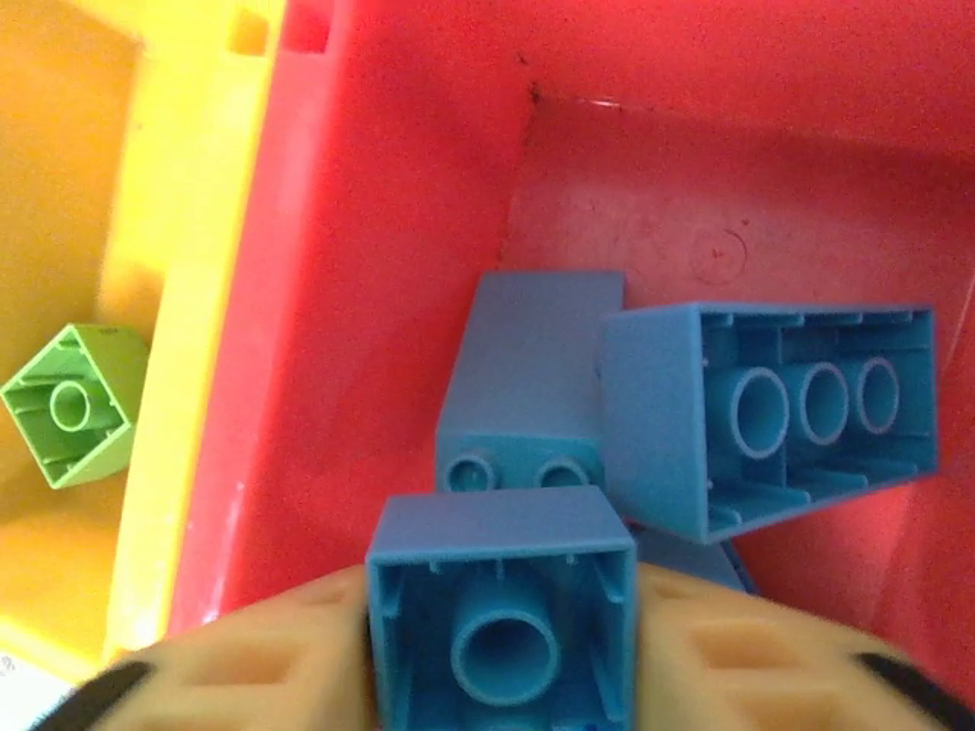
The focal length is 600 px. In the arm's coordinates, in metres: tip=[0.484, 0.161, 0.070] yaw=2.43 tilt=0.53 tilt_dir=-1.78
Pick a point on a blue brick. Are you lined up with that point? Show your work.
Blue brick: pixel (500, 609)
Spot straight below the gripper: (499, 591)
Gap right in the picture ≈ 0.006 m
Gap up in the picture ≈ 0.007 m (as if seen from straight overhead; perspective puts the point's pixel below the landing spot)
Picture right, in the arm's axes = (cos(yaw), sin(yaw)) = (cos(2.43), sin(2.43)) = (-0.757, 0.653)
Picture up, in the arm's axes = (-sin(yaw), cos(yaw)) = (-0.653, -0.757)
Move = gap right × picture right + gap up × picture up = 0.006 × (-0.757, 0.653) + 0.007 × (-0.653, -0.757) = (-0.009, -0.001) m
Target = tip + move = (0.484, 0.161) + (-0.009, -0.001) = (0.475, 0.160) m
Length of the move = √((-0.009)² + (-0.001)²) = 0.009 m
Lined up (within 0.02 m)? 0.009 < 0.02, so yes
